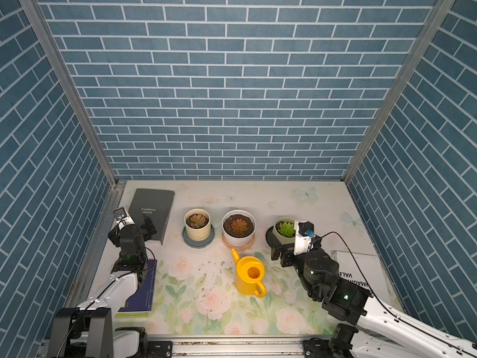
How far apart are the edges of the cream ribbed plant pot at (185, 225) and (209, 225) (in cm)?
9.8
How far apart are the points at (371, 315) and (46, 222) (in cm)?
93.2
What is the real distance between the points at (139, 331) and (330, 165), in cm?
108.0
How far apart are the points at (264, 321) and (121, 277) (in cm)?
49.9
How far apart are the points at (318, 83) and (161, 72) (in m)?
0.574
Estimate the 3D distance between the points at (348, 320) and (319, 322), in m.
0.314
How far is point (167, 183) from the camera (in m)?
1.220
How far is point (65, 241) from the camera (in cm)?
88.5
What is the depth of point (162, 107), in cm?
96.7
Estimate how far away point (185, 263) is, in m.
0.951
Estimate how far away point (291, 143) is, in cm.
110.5
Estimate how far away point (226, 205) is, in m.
1.141
